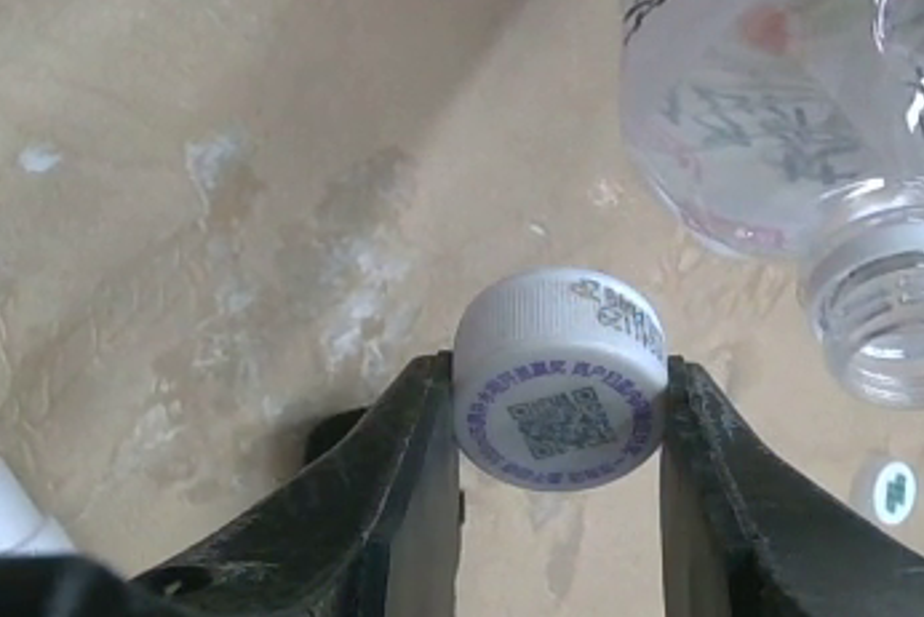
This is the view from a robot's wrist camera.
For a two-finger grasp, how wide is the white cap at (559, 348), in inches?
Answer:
Best guess: 1.1 inches.
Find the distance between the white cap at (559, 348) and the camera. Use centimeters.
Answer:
It's roughly 13.2 centimeters from the lens.
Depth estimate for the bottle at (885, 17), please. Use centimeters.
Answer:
It's 15.5 centimeters away.
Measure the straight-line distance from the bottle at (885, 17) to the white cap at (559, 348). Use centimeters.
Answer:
7.1 centimeters
